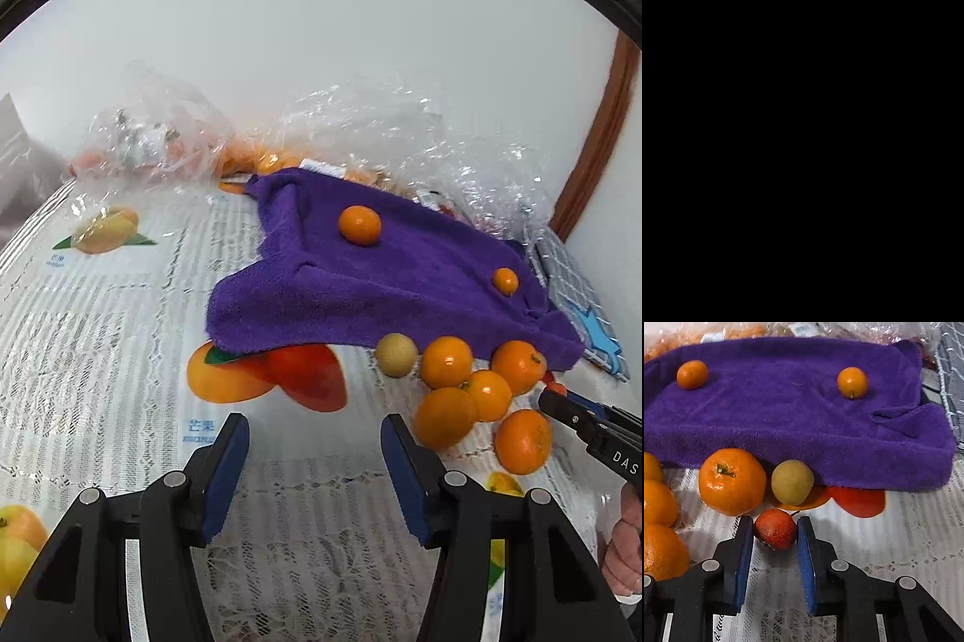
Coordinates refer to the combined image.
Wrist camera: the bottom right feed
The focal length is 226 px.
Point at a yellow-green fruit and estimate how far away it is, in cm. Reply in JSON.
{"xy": [792, 482], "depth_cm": 13.2}
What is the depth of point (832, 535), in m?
0.13
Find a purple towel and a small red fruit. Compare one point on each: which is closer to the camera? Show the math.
Purple towel: at (770, 422), depth ≈ 19.9 cm
Small red fruit: at (775, 529), depth ≈ 10.6 cm
Comparison: 10.6 < 19.9
Closer to the camera: small red fruit
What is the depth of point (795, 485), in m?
0.13
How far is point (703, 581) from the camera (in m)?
0.07
